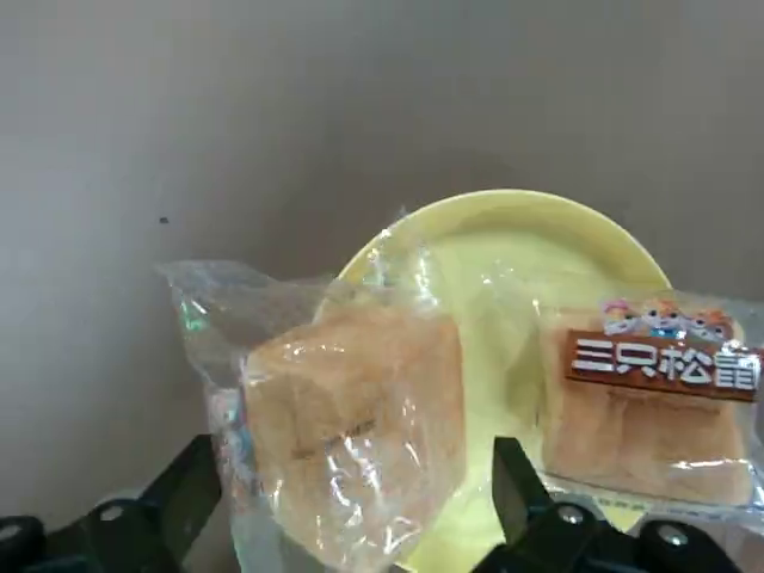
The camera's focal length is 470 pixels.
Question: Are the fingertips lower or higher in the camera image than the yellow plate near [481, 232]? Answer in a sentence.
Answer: The fingertips are lower in the camera image.

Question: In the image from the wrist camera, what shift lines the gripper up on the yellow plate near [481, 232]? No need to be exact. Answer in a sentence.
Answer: The planar move that aligns the end effector with the yellow plate near [481, 232] is 5 cm to the right and 7 cm up.

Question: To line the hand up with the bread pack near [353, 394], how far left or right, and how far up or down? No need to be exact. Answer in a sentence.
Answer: To point right at the bread pack near [353, 394], I need to shift 0 cm to the left and 2 cm up.

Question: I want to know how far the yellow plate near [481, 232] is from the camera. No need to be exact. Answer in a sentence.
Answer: The distance from the camera to the yellow plate near [481, 232] is 22 cm.

